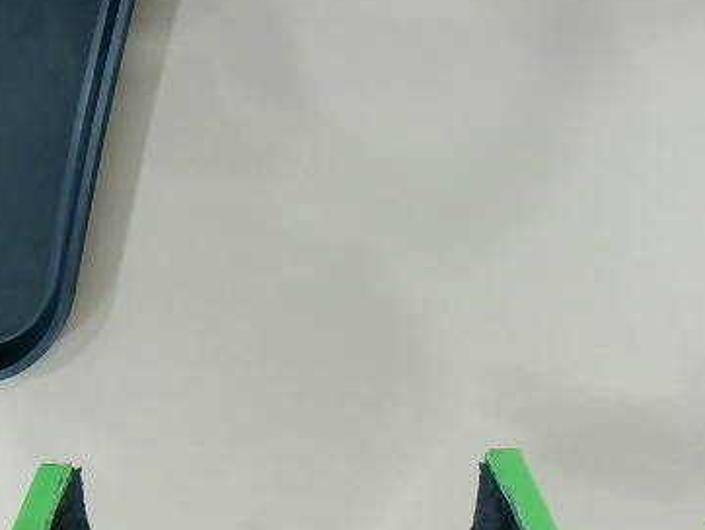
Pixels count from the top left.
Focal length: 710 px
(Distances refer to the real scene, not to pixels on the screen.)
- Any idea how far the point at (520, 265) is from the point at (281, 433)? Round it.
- Roughly 0.12 m
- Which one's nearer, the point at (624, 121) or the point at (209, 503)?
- The point at (624, 121)
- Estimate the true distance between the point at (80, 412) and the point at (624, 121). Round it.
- Roughly 0.26 m
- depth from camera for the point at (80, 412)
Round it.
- Roughly 0.29 m
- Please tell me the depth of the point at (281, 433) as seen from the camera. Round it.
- Roughly 0.29 m
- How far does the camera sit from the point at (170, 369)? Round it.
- Roughly 0.28 m
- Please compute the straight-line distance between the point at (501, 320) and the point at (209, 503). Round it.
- Roughly 0.15 m
